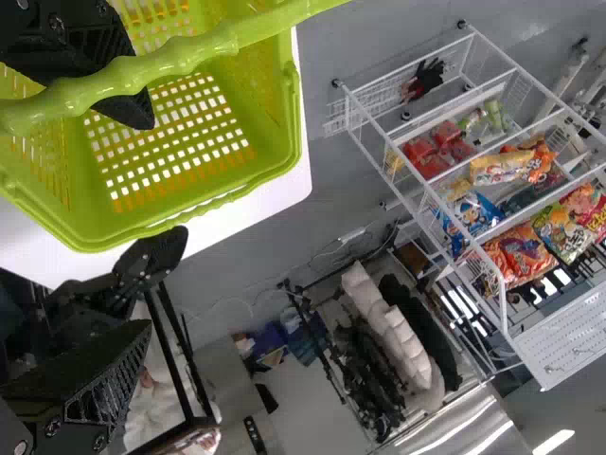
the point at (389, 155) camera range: 1.6 metres
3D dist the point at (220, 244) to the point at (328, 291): 1.7 metres
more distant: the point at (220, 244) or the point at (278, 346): the point at (278, 346)
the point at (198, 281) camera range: 2.7 metres
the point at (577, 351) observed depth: 1.3 metres
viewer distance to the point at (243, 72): 0.4 metres
